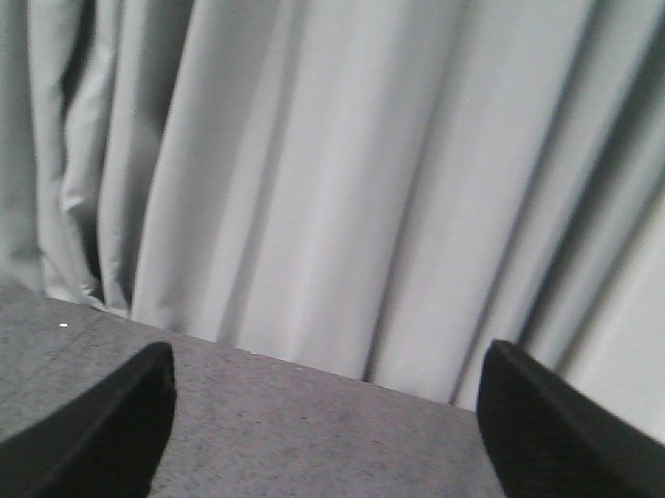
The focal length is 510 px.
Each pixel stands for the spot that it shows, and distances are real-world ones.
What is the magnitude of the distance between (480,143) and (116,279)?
17.21 inches

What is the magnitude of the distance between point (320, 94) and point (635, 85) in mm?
318

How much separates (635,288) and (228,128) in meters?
0.471

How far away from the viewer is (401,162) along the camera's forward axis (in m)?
0.535

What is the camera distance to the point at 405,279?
597mm

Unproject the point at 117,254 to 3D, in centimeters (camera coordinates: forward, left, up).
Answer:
(58.3, 24.9, -1.9)

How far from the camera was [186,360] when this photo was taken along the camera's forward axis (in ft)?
1.889

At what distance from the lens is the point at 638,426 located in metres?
0.604

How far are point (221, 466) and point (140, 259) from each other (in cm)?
25.3

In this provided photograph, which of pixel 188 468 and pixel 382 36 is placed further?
pixel 382 36

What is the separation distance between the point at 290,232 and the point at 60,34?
303mm

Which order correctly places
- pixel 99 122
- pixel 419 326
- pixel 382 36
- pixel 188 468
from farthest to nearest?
pixel 419 326 → pixel 99 122 → pixel 382 36 → pixel 188 468

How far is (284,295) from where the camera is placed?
24.04 inches

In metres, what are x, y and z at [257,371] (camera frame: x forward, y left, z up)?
(0.587, 0.091, -0.155)

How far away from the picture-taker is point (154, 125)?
54.1cm

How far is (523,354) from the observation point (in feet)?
0.351

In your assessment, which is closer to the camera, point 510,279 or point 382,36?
point 382,36

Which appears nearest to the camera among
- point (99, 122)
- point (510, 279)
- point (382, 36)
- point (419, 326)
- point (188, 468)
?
point (188, 468)

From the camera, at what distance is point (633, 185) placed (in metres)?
0.524

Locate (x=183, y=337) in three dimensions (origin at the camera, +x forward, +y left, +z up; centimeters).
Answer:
(61.4, 18.4, -12.0)

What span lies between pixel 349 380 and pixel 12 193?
1.447ft

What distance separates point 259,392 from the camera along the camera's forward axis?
1.822 feet

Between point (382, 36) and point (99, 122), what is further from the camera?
point (99, 122)
